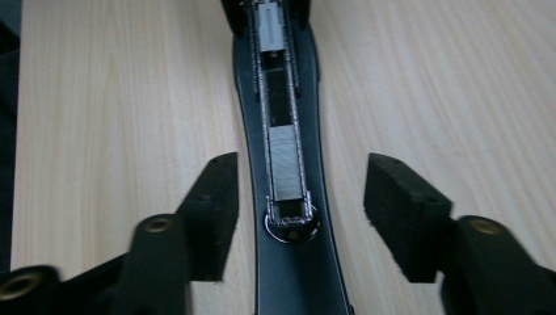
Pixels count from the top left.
Depth to the surface at (238, 255), please. Round it.
Answer: approximately 16 cm
nearer the camera? the surface at (222, 76) or the surface at (168, 217)
Answer: the surface at (168, 217)
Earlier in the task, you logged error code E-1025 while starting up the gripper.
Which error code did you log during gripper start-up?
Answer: I logged error code E-1025.
Depth to the surface at (523, 32), please. Round it.
Answer: approximately 18 cm
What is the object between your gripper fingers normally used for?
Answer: Fastening sheets of paper together.
Which one is more distant from the lens: the surface at (450, 79) or the metal staple channel near (285, 158)?
Answer: the surface at (450, 79)
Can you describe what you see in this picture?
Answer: An open black stapler with its metal channel showing lies on a light wooden surface between two dark gripper fingers.
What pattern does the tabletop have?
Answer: It has a pale wood-grain pattern with fine streaks.
